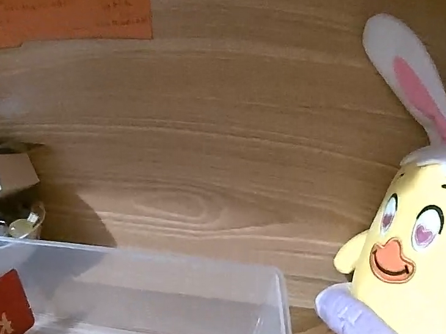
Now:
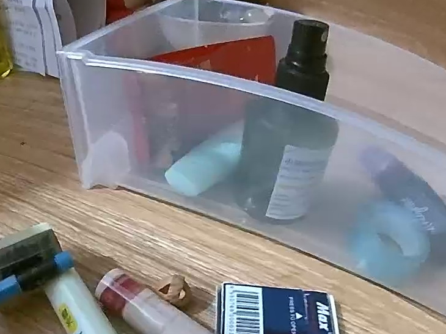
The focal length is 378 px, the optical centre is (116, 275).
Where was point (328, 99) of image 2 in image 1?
[82, 307]
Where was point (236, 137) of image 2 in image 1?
out of view
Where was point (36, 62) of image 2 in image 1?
out of view
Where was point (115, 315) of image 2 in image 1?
out of view
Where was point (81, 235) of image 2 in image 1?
out of view
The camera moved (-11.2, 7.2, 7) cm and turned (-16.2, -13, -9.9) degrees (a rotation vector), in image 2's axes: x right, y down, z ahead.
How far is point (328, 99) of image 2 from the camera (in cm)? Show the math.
Match in image 1: (82, 307)
Lens distortion: too large to triangulate
Depth by eye ~ 22.4 cm
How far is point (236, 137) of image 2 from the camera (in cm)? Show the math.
Match in image 1: out of view, so can't triangulate
Depth by eye ~ 13.4 cm
